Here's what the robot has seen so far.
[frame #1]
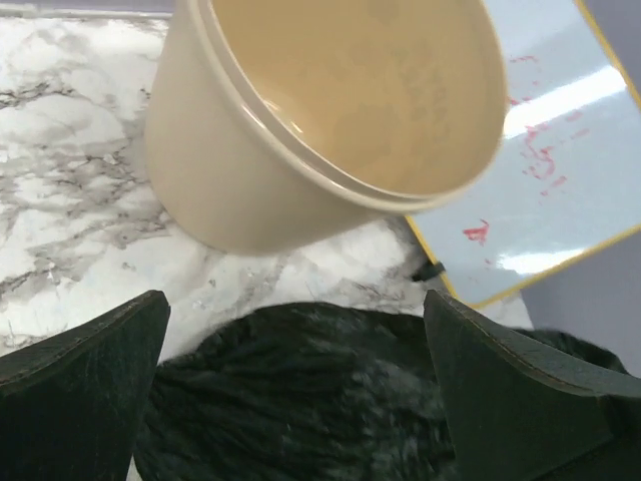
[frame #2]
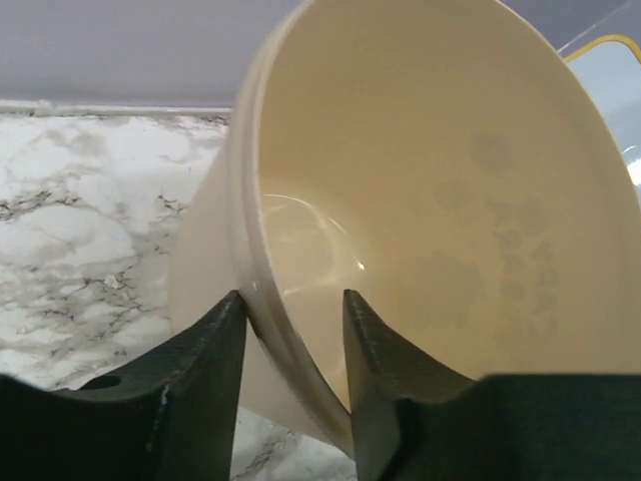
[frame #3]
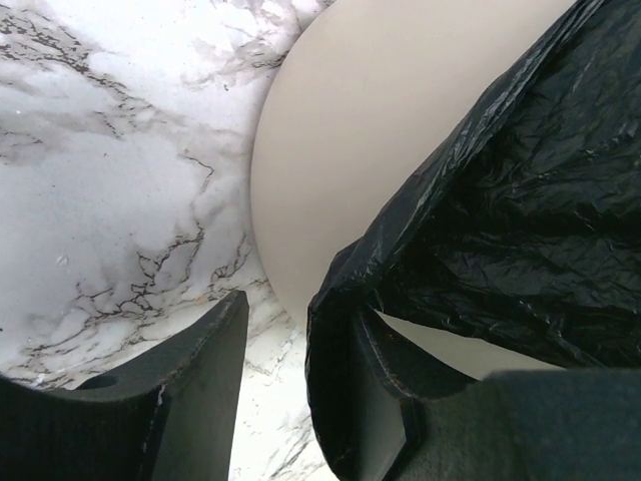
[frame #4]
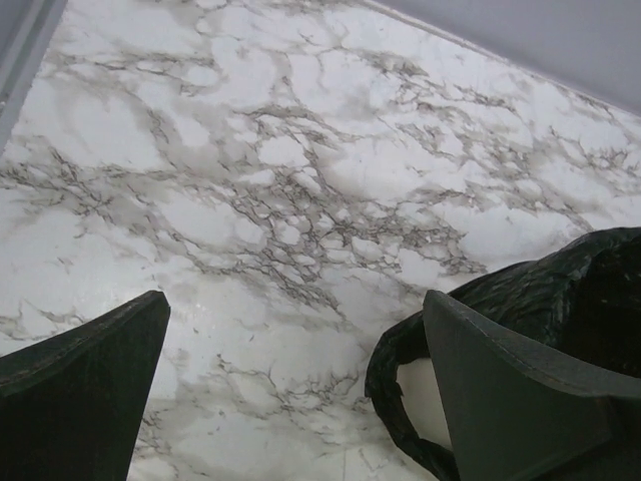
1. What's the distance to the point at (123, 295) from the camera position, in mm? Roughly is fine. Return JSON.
{"result_mm": 409}
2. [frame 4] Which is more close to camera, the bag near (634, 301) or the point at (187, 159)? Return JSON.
{"result": "bag near (634, 301)"}
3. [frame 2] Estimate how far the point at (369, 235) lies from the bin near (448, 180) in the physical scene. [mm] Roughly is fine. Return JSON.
{"result_mm": 61}
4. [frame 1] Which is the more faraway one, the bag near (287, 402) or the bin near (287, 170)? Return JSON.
{"result": "bag"}
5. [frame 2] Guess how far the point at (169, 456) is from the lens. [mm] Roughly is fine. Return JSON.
{"result_mm": 64}
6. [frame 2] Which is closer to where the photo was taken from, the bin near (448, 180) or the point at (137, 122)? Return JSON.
{"result": "bin near (448, 180)"}
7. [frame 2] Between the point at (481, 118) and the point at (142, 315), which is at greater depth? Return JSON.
{"result": "point at (142, 315)"}
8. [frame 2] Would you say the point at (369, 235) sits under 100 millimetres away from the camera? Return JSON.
{"result": false}
